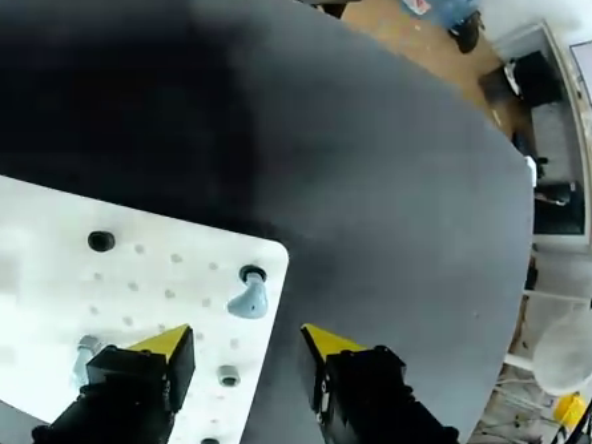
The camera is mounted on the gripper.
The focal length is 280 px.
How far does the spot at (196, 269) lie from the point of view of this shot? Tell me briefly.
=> 0.138m.
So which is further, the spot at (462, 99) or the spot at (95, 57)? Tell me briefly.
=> The spot at (462, 99) is farther.
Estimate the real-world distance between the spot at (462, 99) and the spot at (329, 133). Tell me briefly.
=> It's about 0.187m.
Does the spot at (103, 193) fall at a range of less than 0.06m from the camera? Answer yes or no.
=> No.
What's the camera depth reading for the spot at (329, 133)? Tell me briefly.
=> It's 0.178m away.
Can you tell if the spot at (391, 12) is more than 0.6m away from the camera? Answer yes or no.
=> Yes.
